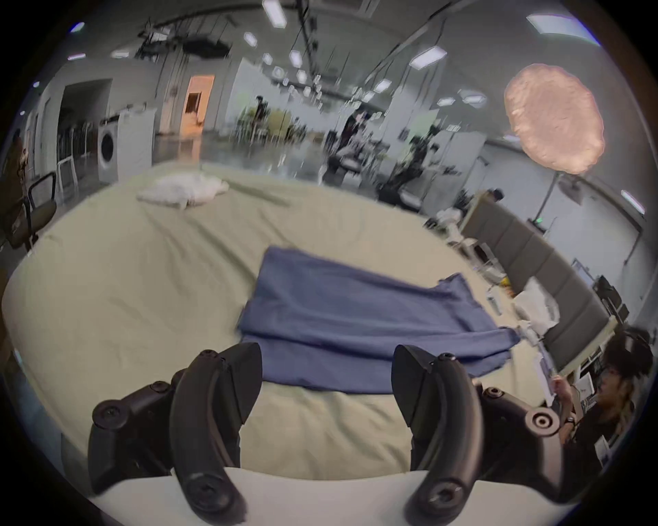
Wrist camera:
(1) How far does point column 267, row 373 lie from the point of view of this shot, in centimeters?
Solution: approx. 20.4 cm
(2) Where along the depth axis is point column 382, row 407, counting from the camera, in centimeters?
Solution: approx. 21.0 cm
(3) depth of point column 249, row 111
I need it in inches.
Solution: approx. 183.1 in
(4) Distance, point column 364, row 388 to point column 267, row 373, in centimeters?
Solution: approx. 12.9 cm
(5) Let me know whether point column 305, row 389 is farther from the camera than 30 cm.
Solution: no
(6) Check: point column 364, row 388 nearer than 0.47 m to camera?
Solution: yes
